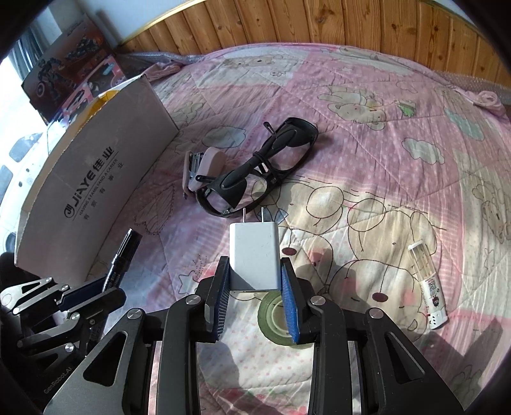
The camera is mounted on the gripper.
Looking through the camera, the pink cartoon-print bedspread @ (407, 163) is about 6.6 inches away.
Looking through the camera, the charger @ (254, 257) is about 4.4 inches away.
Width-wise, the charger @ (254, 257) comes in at 1.2 inches.
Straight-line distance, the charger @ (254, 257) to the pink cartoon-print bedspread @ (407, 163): 7.8 inches.
